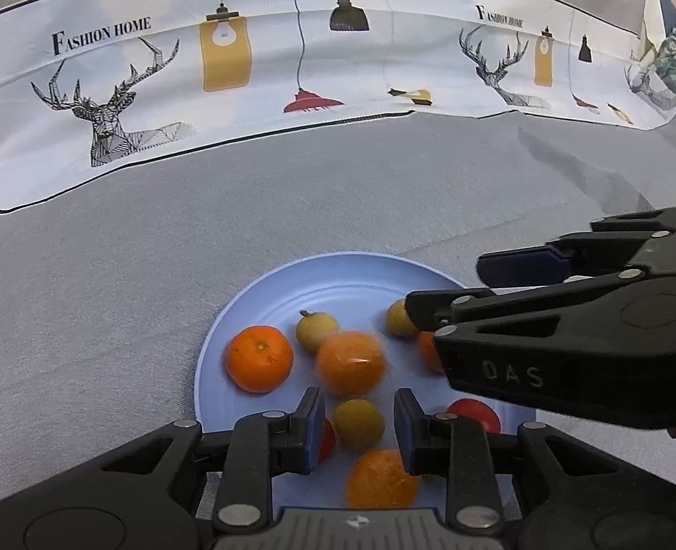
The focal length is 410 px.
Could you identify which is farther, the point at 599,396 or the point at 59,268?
the point at 59,268

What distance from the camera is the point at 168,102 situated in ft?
1.402

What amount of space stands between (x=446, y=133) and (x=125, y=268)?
386 mm

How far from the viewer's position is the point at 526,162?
45.2 cm

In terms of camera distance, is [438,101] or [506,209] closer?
[506,209]

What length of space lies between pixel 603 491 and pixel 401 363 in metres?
0.196

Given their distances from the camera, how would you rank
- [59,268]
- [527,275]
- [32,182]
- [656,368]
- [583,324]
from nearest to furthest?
[656,368] → [583,324] → [527,275] → [59,268] → [32,182]

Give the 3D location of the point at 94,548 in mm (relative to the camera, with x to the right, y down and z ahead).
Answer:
(-39, 41, 44)

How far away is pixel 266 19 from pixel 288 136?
0.602 feet

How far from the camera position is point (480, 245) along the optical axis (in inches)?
13.44

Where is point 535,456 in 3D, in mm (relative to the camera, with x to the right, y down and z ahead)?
(43, 40, 75)

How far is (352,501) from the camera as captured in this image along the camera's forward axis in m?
0.171

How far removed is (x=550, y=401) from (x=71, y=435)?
9.61 inches

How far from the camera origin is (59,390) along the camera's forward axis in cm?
20.7

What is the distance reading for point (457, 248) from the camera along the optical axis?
335 millimetres

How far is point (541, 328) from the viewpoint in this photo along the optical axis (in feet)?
0.319

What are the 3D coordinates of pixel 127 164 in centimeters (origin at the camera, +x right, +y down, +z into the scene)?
(-21.5, -11.5, 36.4)

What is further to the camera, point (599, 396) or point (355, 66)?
point (355, 66)

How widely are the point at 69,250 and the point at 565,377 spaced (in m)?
0.347

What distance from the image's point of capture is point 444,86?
0.572 meters

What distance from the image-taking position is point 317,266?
0.275m

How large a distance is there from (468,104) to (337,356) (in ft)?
1.687

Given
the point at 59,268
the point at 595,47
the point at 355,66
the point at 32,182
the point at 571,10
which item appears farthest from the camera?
the point at 595,47
